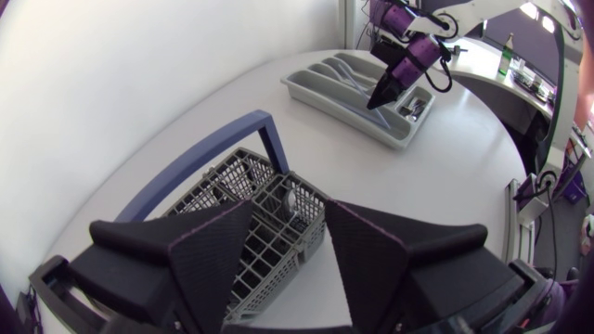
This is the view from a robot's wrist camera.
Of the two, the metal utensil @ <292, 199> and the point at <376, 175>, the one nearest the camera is the metal utensil @ <292, 199>.
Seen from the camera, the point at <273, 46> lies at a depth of 81.3 centimetres.
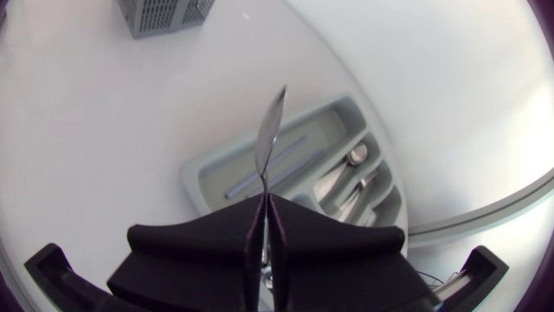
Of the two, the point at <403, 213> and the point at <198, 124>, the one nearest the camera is the point at <198, 124>.
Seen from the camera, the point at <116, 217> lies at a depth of 15.0 centimetres.
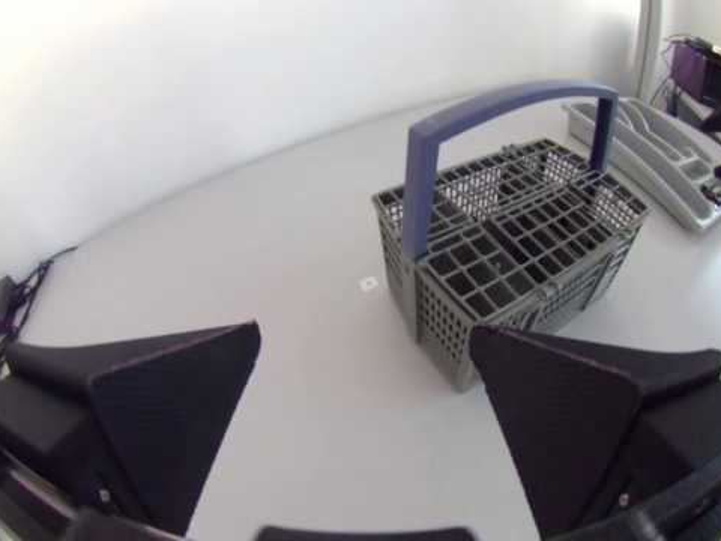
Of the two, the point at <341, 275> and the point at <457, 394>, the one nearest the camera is the point at <457, 394>.
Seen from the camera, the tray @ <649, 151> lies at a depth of 41.5 centimetres.
